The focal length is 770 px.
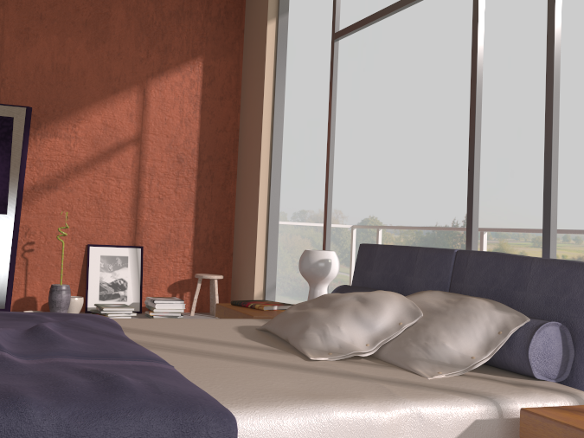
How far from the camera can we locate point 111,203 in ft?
20.8

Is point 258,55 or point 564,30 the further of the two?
point 564,30

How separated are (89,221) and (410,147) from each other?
1750 centimetres

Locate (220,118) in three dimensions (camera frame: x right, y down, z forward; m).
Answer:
(-0.63, -0.89, 6.72)

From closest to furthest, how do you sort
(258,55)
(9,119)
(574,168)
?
(9,119) < (258,55) < (574,168)

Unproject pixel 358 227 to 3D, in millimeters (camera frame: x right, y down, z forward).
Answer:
(559, 67, 6484)

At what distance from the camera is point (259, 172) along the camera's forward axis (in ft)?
20.6

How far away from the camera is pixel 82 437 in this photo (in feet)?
5.46

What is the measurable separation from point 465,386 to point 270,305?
2.08 metres

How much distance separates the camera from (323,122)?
77.5 feet

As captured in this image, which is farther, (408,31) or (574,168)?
(408,31)

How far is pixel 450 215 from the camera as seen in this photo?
2247 cm

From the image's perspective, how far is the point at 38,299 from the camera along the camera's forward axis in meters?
6.12

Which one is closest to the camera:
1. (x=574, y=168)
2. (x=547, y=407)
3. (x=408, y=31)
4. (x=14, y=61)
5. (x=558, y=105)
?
(x=547, y=407)

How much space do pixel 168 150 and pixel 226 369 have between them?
4386 millimetres

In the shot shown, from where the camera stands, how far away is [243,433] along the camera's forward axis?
1864 millimetres

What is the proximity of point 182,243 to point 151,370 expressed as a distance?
4.44 meters

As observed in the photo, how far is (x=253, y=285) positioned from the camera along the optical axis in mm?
6243

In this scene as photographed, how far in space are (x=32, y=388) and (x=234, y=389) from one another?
533 millimetres

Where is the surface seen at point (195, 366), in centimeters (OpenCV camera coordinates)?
(-30, 45, 238)

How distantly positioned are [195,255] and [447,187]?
16.8 metres

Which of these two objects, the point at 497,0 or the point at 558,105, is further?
the point at 497,0

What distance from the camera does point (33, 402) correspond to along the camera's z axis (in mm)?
1675
